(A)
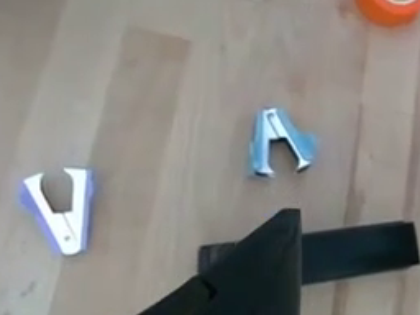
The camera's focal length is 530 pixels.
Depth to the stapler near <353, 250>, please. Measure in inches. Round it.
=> 14 in
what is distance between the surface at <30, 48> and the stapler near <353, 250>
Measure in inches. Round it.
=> 10 in
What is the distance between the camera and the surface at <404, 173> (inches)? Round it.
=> 16 in
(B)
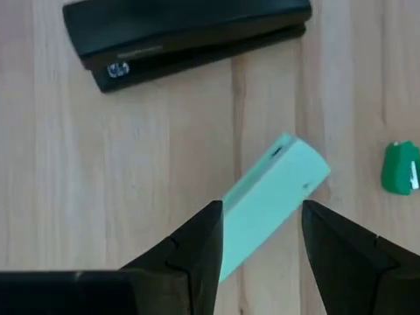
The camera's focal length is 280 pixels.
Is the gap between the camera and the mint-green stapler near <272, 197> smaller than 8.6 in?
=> yes
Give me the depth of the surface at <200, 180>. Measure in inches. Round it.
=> 8 in
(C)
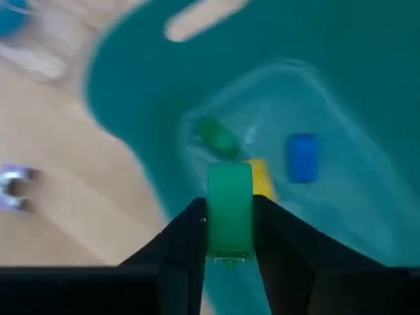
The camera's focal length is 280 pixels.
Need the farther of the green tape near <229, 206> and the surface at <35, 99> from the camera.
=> the surface at <35, 99>
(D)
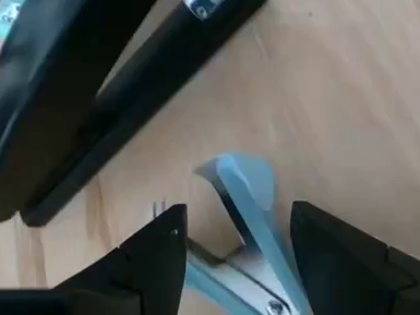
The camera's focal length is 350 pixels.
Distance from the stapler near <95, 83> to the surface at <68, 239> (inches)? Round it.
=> 3 in
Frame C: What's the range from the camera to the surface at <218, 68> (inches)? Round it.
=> 10 in
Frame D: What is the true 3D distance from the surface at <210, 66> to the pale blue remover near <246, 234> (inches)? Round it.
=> 3 in
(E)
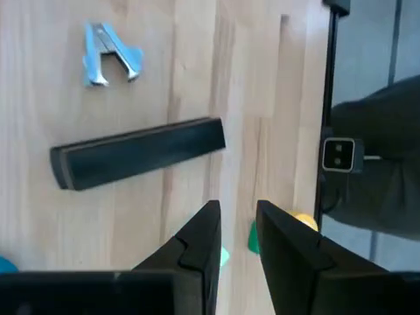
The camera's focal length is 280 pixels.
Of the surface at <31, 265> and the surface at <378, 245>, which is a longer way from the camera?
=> the surface at <378, 245>
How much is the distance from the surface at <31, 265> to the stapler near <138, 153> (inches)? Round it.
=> 5 in
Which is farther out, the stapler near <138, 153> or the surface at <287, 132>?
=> the surface at <287, 132>
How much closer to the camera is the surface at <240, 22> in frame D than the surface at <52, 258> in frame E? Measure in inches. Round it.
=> 4 in
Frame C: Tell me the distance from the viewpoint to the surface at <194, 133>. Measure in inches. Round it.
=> 10 in
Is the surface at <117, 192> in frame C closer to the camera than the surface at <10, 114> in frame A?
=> yes
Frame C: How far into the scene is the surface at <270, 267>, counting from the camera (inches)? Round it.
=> 3 in
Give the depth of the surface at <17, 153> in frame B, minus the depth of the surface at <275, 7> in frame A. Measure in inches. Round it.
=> -9 in
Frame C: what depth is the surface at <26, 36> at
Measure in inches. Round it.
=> 12 in
